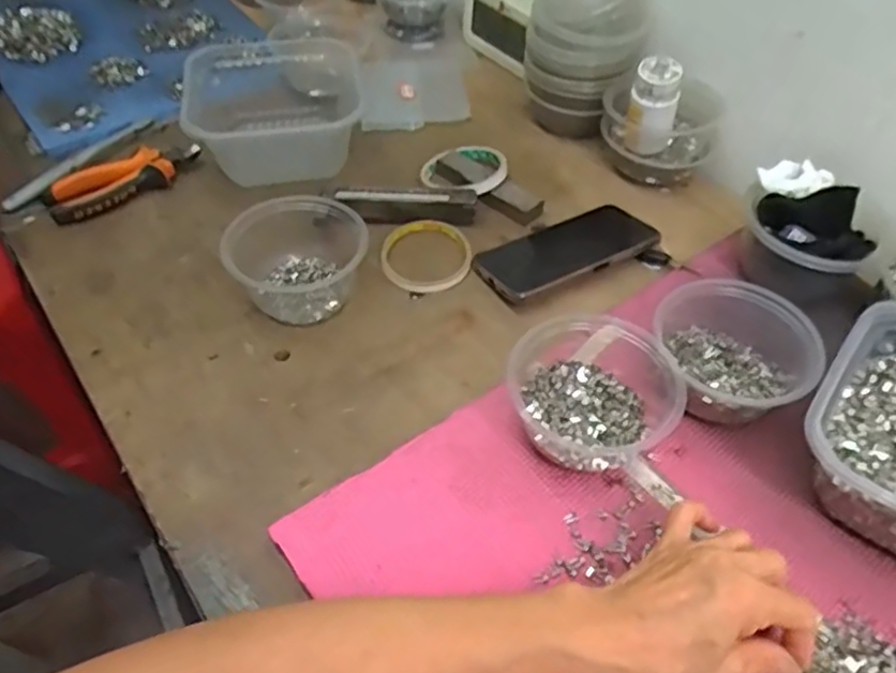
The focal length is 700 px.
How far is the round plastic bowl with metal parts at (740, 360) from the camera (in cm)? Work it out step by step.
Edge pixels: (655, 334), (819, 334)
Physical span across the line of sight ≈ 12.1 cm
Span in pixels = 819 − 655 = 164 px
Distance = focal length × physical span / span in pixels = 700 × 12.1 / 164 = 51.6 cm
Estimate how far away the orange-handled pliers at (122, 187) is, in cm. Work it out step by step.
Edge pixels: (48, 210), (202, 151)
Physical span across the line of sight ≈ 16.0 cm
Span in pixels = √((202 − 48)² + (210 − 151)²) = 165 px
Distance = focal length × physical span / span in pixels = 700 × 16.0 / 165 = 67.9 cm
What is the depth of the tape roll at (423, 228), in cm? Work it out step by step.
Edge pixels: (380, 257), (472, 257)
Physical span across the line of sight ≈ 8.4 cm
Span in pixels = 472 − 380 = 92 px
Distance = focal length × physical span / span in pixels = 700 × 8.4 / 92 = 63.9 cm
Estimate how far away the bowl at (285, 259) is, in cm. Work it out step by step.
Edge pixels: (218, 250), (367, 250)
Physical span across the line of sight ≈ 12.5 cm
Span in pixels = 367 − 218 = 149 px
Distance = focal length × physical span / span in pixels = 700 × 12.5 / 149 = 58.7 cm
